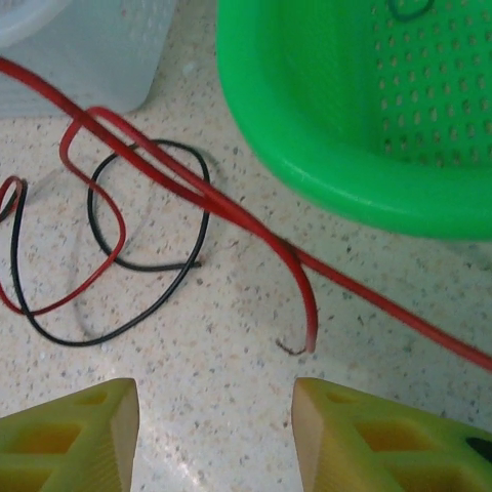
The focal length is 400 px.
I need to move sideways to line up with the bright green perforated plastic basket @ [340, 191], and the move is 3 centimeters right.
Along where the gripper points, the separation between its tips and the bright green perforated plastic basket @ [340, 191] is 2 centimeters.
